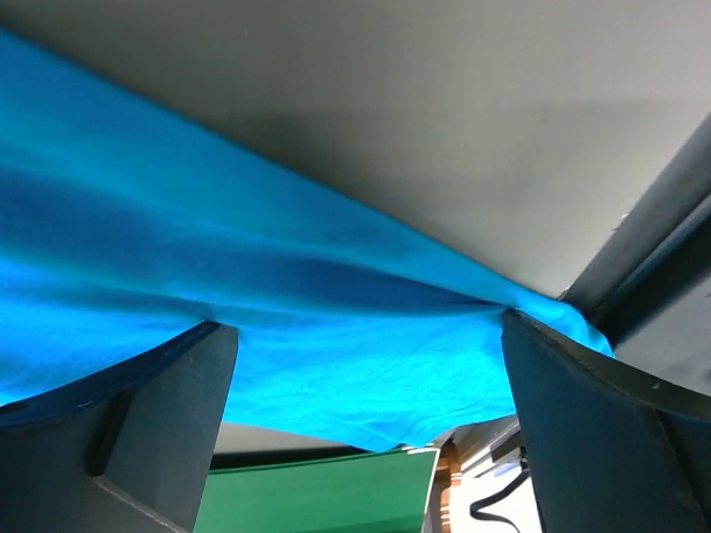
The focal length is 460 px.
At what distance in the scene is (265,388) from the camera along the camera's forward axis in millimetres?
178

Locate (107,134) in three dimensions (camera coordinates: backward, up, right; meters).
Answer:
(-0.078, 0.023, -0.042)

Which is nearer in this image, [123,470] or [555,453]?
[123,470]

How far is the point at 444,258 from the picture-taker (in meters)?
0.119

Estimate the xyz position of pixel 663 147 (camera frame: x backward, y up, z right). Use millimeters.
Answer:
(-91, 24, 63)

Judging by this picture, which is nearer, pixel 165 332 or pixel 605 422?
pixel 605 422

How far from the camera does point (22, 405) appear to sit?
76mm

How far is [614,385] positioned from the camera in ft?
0.273

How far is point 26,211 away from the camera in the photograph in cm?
9.4

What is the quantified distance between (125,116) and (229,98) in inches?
0.69

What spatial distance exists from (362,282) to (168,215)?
0.051 metres

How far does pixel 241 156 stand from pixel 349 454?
1.070 feet

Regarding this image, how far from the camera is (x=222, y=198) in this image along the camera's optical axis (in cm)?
9.2

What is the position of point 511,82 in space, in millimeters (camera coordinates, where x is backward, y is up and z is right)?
(-77, 32, 27)

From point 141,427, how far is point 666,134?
118 mm

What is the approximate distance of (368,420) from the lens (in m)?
0.226

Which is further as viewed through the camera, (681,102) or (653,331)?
(653,331)

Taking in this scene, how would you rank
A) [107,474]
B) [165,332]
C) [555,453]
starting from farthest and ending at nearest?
[165,332]
[555,453]
[107,474]

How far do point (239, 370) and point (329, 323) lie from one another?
4.6 centimetres

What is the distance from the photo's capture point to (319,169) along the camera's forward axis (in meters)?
0.093

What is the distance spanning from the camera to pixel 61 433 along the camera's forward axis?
0.218ft

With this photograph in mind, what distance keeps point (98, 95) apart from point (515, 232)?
94mm

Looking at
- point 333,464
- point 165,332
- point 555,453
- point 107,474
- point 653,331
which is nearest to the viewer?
point 107,474
